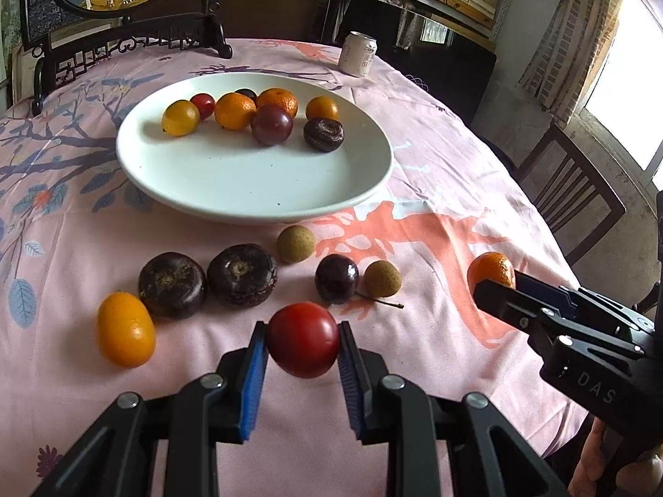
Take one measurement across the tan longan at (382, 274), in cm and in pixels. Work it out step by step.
Physical size ≈ 2.5 cm
Edge pixels: (382, 260), (382, 297)
Size in the image = 297 - 260 = 37 px
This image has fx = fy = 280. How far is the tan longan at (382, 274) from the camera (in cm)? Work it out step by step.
Distance = focal length · physical size / size in the image = 280 · 2.5 / 37 = 18.9 cm
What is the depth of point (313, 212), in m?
0.173
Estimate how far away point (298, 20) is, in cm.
87.8
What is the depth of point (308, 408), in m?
0.137
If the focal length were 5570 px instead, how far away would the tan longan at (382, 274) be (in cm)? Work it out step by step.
Distance = focal length · physical size / size in the image = 5570 · 2.5 / 37 = 376.4 cm
